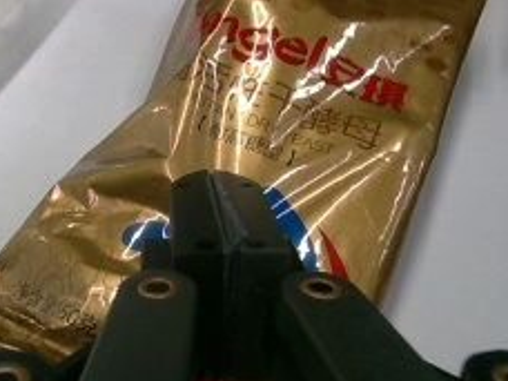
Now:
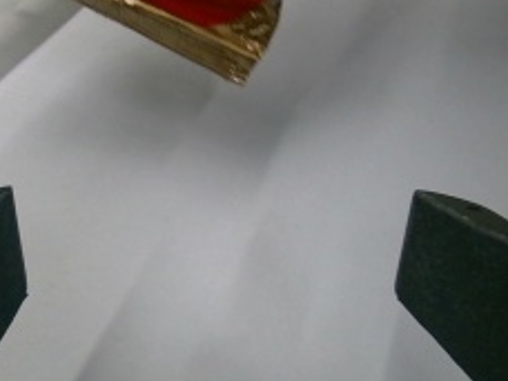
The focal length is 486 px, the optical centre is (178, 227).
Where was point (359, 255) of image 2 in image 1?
hidden
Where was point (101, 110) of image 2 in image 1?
hidden
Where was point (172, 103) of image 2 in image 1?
hidden
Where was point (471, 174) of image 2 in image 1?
out of view
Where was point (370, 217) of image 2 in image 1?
[440, 317]
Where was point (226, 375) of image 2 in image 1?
out of view
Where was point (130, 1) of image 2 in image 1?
moved
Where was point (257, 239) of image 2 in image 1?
hidden
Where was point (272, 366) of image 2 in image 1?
out of view
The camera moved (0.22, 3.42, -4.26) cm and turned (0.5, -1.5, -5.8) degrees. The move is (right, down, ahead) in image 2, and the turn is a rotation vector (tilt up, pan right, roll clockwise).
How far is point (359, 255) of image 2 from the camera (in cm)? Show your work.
In image 1: hidden, so can't triangulate
Estimated depth ≈ 15.5 cm
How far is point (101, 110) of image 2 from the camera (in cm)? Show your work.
In image 1: hidden, so can't triangulate
Estimated depth ≈ 19.1 cm
